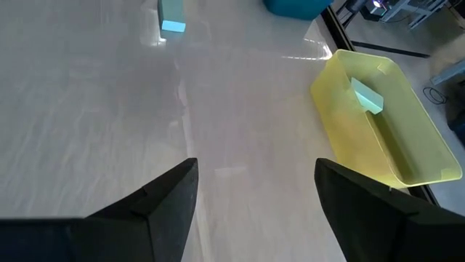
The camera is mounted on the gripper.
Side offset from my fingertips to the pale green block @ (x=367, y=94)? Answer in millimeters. 188 mm to the right
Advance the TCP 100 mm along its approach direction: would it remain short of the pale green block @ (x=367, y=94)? yes
